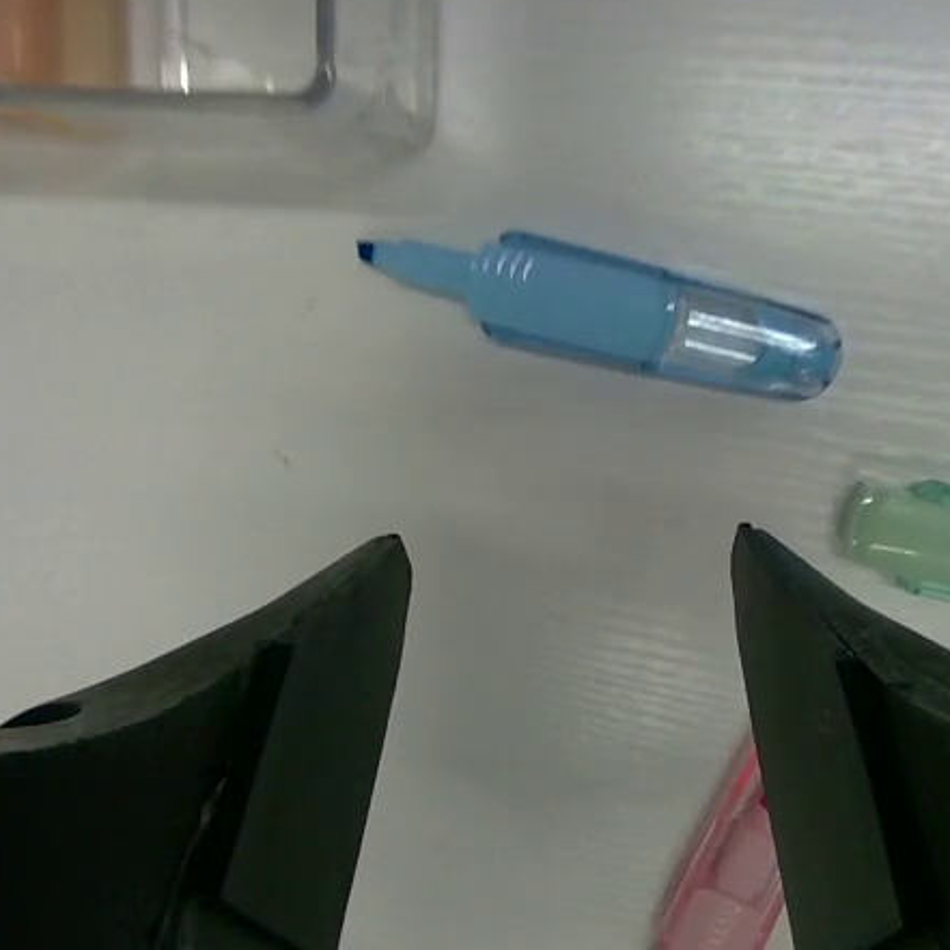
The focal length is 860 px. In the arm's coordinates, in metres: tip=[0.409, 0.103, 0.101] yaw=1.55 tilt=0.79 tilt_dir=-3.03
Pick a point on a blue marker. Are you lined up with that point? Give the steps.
Blue marker: at (539, 294)
Where the gripper would land if lowered straight down: (618, 489)
Gap right in the picture ≈ -0.016 m
Gap up in the picture ≈ 0.049 m
Picture right, in the arm's axes = (cos(yaw), sin(yaw)) = (cos(1.55), sin(1.55)) = (0.021, 1.000)
Picture up, in the arm's axes = (-sin(yaw), cos(yaw)) = (-1.000, 0.021)
Move = gap right · picture right + gap up · picture up = -0.016 · (0.021, 1.000) + 0.049 · (-1.000, 0.021) = (-0.049, -0.015) m
Target = tip + move = (0.409, 0.103) + (-0.049, -0.015) = (0.360, 0.088) m
Distance to move = √((-0.049)² + (-0.015)²) = 0.051 m
Lined up (within 0.02 m)? 0.051 ≥ 0.02, so no
